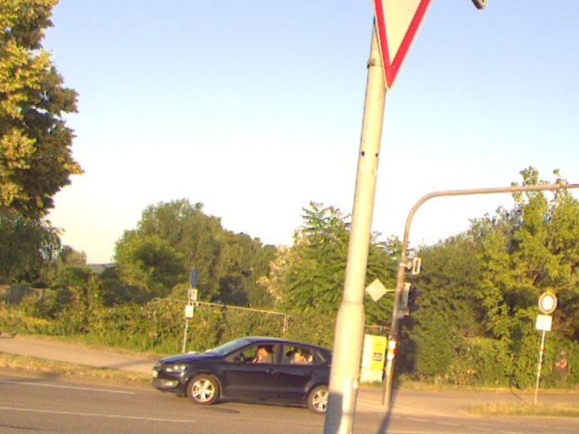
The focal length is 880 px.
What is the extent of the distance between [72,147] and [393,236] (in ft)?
45.9

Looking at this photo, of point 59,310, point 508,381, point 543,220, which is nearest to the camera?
point 543,220

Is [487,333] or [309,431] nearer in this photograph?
[309,431]

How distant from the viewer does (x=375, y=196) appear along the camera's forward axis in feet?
16.0

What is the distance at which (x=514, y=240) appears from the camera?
36.0 m

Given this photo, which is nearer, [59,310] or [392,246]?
[392,246]

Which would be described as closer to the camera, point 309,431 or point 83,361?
point 309,431

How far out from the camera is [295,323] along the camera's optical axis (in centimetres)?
3090

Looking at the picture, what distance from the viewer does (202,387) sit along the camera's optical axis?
55.8 feet

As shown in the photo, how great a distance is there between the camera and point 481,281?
36164mm

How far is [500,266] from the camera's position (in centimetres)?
3313

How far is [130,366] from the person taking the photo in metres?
23.4

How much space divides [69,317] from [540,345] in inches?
735

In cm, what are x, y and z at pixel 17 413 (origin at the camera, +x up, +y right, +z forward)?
(-265, -375, 1237)

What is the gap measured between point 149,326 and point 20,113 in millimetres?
10310

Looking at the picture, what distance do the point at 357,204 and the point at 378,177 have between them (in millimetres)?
212

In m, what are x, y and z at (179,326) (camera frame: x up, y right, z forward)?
(-3.80, -3.88, 31.50)

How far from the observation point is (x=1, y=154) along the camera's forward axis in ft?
66.6

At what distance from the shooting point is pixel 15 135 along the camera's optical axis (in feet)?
67.5

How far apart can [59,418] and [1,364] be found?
8.03 meters

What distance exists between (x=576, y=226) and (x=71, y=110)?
710 inches

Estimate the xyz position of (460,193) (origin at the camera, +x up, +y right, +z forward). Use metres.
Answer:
(0.56, 4.23, 21.59)

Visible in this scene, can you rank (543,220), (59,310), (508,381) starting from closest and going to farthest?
(543,220)
(508,381)
(59,310)
